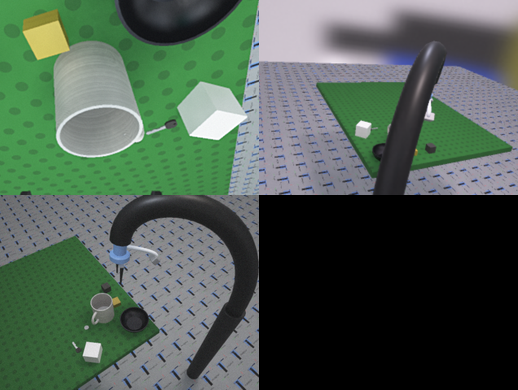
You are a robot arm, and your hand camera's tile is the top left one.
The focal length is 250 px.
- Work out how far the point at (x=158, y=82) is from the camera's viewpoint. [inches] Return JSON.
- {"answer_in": 13.8}
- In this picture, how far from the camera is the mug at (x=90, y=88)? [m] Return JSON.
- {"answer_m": 0.228}
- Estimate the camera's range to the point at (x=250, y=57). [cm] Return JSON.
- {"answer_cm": 155.9}
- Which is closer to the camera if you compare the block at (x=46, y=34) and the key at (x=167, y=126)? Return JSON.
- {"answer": "block"}
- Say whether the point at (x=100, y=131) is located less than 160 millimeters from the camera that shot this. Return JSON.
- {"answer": false}
